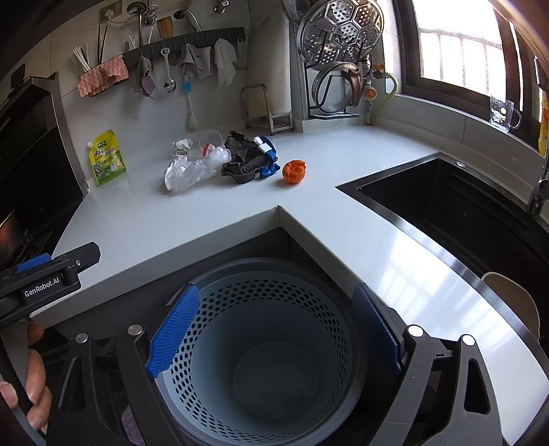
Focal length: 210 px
> Going by depth from the camera, is the surface at (142, 316) the nearer one relative to the surface at (209, 92)?
[A] Yes
[B] No
[A]
> Find the distance between the surface at (279, 79) and the camera.
[A] 95.2 centimetres
[B] 45.8 centimetres
[B]
> Verify: the surface at (96, 273) has smaller depth from the camera than the surface at (258, 125).
[A] Yes
[B] No
[A]
> is the surface at (231, 59) further away than 80 centimetres from cam
[A] Yes
[B] No
[B]
> What is the depth value of the surface at (413, 101)?
[A] 47.5 centimetres
[B] 68.1 centimetres
[A]
> Distance of the surface at (413, 101) relative to the surface at (142, 316)?
[A] 89.0 centimetres
[B] 395.6 centimetres
[C] 187.7 centimetres
[A]
